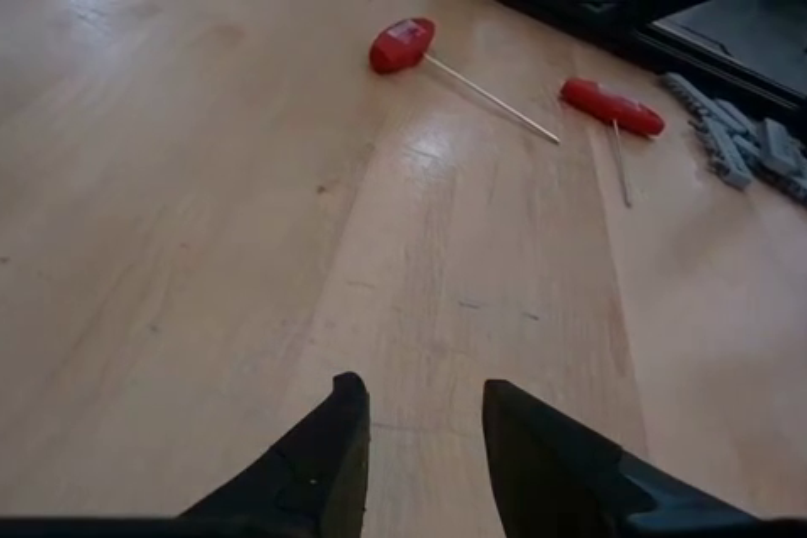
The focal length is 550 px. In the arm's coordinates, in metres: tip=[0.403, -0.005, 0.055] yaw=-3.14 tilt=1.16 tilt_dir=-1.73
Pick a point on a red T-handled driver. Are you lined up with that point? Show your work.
Red T-handled driver: pixel (404, 41)
Going straight down, the gripper lands at: (339, 515)
Gap right in the image ≈ 0.016 m
Gap up in the image ≈ 0.272 m
Image right, in the arm's axes = (cos(yaw), sin(yaw)) = (cos(-3.14), sin(-3.14)) = (-1.000, -0.002)
Image up, in the arm's axes = (-sin(yaw), cos(yaw)) = (0.002, -1.000)
Move = gap right × image right + gap up × image up = 0.016 × (-1.000, -0.002) + 0.272 × (0.002, -1.000) = (-0.015, -0.272) m
Goal = tip + move = (0.403, -0.005) + (-0.015, -0.272) = (0.388, -0.277) m
Distance to move = √((-0.015)² + (-0.272)²) = 0.272 m
Lined up (within 0.02 m)? 0.272 ≥ 0.02, so no
